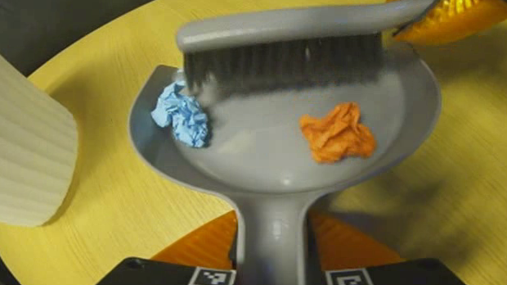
Q: Looking from the camera, on which side of the orange paper wad at (x=338, y=132) would you fail to find the blue paper wad at (x=181, y=114), right or left?
A: right
Q: To set a sponge in the opposite half of the image from the orange paper wad at (x=338, y=132), should the robot put it in the right or left half?
A: left
Q: After turning the printed photo 180 degrees, which side of the grey dustpan is the blue paper wad at (x=181, y=114) on, right or left?
A: right
